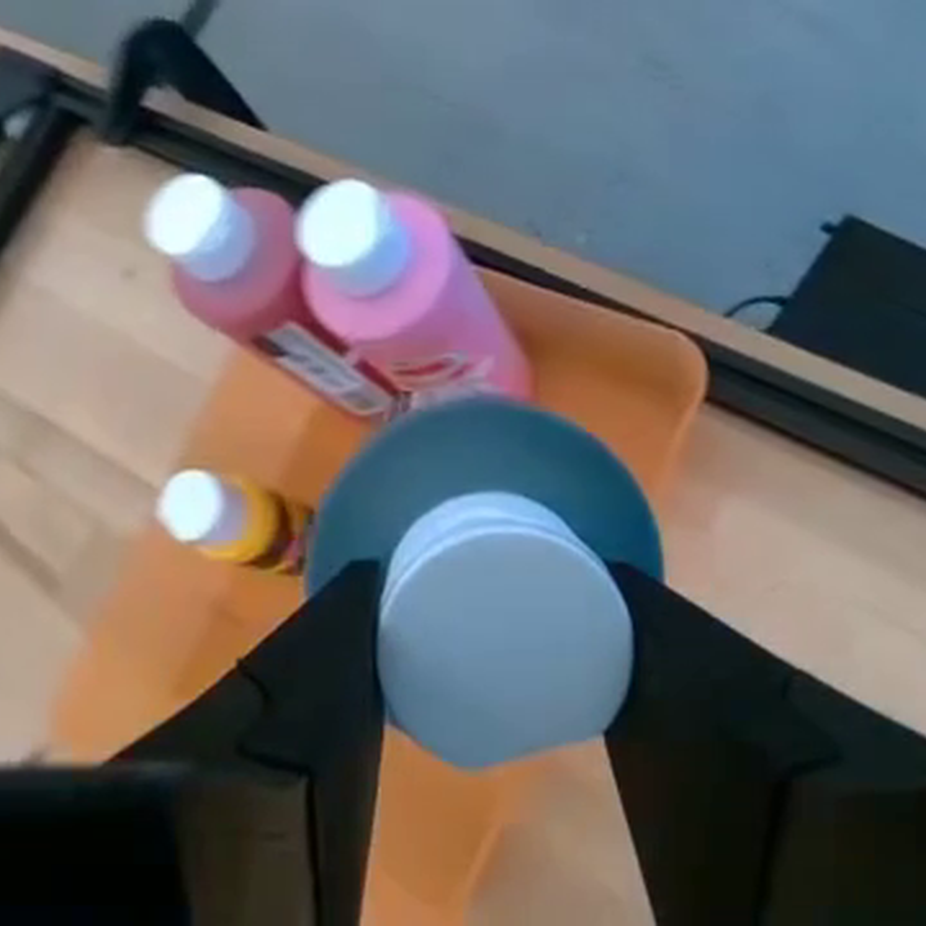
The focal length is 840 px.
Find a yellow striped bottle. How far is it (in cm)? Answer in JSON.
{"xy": [222, 523], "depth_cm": 30.7}
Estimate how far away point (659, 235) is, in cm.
123.8
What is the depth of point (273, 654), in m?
0.077
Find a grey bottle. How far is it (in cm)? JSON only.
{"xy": [490, 577], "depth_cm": 8.9}
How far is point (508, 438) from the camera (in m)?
0.112
